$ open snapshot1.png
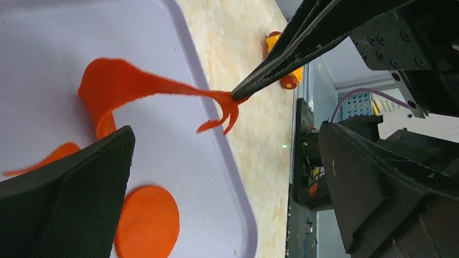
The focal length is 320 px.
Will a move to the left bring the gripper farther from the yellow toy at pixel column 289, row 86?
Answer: Yes
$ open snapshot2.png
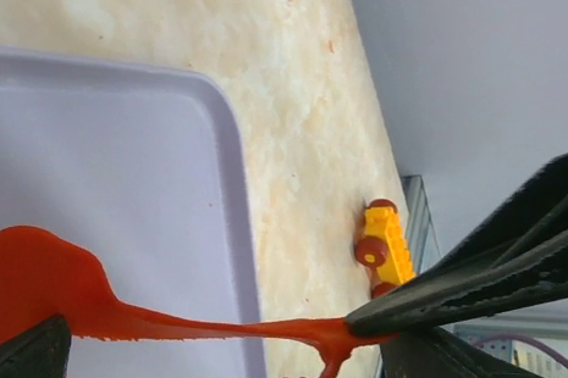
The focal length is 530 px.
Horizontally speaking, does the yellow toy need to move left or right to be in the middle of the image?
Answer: left
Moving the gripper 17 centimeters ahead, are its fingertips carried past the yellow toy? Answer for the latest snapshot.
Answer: No
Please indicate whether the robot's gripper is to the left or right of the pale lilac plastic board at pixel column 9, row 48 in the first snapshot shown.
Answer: right
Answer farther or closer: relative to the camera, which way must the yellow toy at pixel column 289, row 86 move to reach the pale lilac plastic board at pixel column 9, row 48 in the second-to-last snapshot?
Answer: closer
